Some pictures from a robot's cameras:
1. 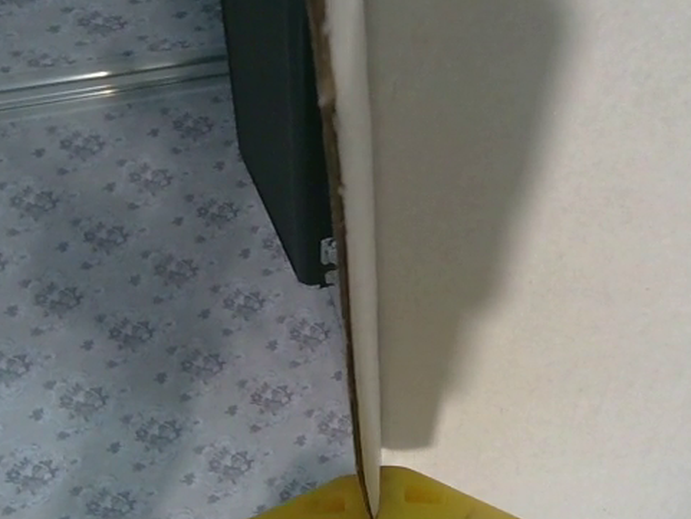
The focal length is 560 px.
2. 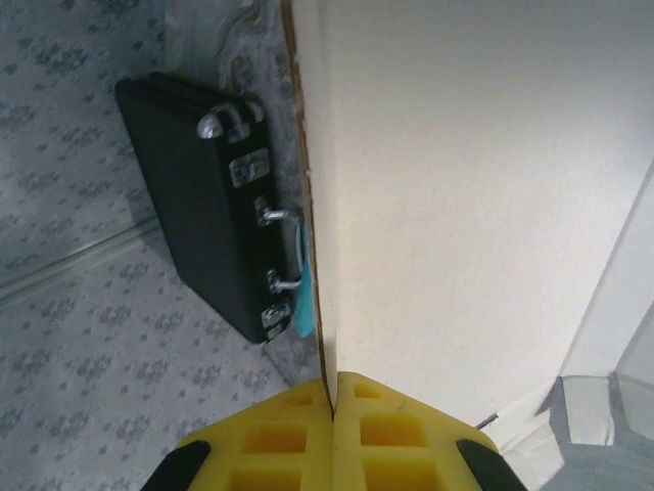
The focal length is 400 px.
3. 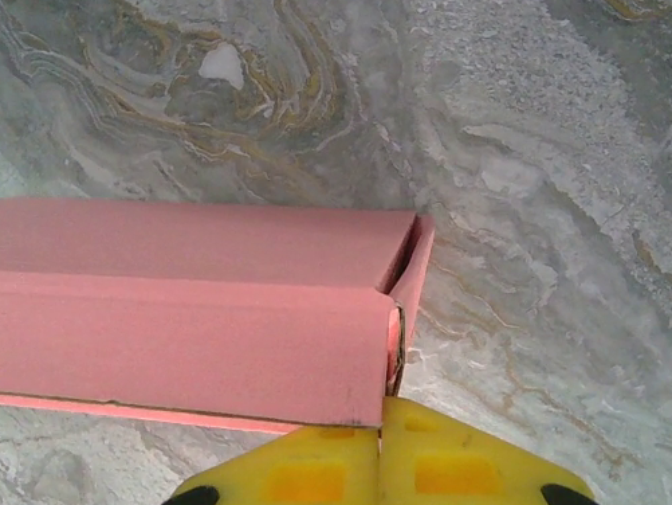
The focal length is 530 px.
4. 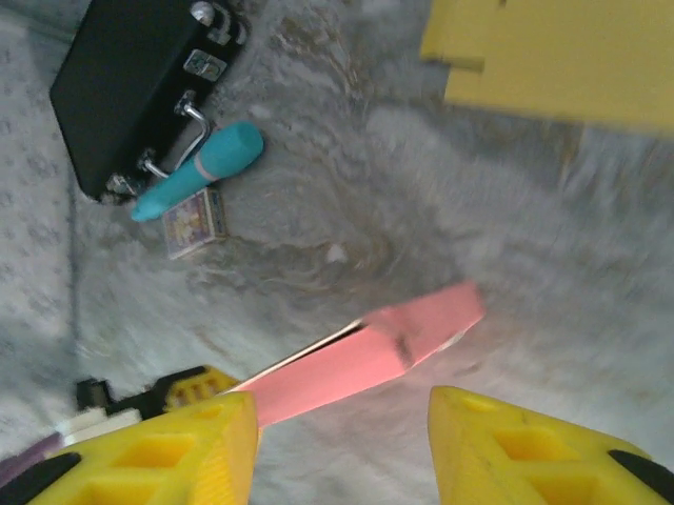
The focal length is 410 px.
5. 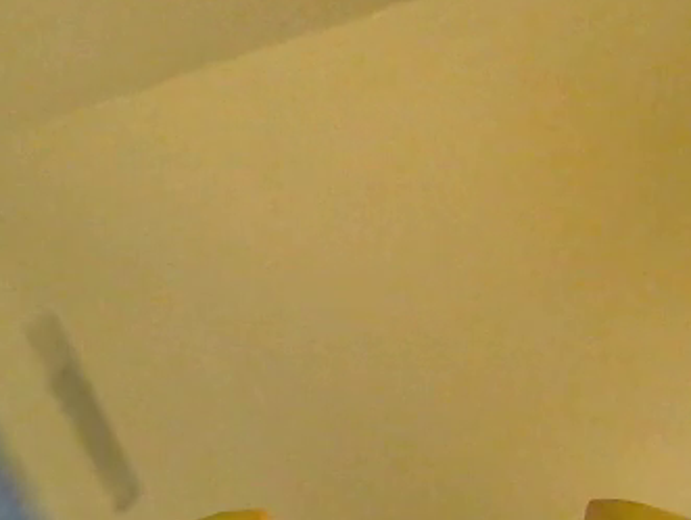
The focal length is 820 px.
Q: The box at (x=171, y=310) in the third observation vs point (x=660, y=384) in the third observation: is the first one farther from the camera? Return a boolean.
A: False
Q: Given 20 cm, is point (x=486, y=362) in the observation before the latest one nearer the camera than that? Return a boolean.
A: False
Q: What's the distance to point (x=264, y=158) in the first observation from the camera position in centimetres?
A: About 46.7 cm
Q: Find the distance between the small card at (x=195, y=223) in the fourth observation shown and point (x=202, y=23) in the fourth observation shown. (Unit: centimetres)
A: About 20.4 cm
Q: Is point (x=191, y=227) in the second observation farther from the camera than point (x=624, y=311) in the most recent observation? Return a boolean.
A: True
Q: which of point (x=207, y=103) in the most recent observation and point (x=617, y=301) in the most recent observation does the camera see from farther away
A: Point (x=207, y=103) in the most recent observation
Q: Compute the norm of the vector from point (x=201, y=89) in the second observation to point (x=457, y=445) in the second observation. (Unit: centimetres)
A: About 40.6 cm
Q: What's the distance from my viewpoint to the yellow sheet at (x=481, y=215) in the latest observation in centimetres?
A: About 14.3 cm
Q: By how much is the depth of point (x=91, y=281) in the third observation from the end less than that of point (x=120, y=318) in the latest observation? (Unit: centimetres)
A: 8.9 cm
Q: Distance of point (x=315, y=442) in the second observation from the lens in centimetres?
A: About 6.4 cm
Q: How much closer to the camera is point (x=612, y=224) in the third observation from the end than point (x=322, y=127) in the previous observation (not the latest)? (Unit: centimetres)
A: 18.0 cm
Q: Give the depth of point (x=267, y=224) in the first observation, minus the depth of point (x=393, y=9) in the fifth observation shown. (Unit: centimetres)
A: 56.3 cm
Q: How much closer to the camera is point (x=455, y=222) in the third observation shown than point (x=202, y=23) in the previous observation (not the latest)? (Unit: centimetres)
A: 17.9 cm
